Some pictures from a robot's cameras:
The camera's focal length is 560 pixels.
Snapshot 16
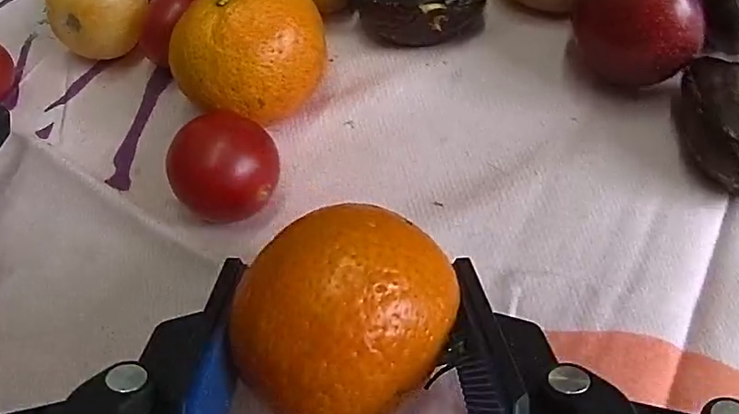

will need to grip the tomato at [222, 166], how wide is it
About 3.0 centimeters.
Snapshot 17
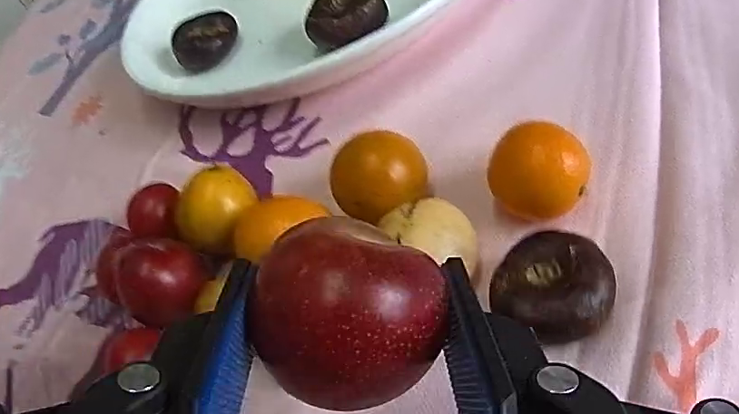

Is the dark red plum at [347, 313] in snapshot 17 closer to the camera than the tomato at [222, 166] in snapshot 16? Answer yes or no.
Yes.
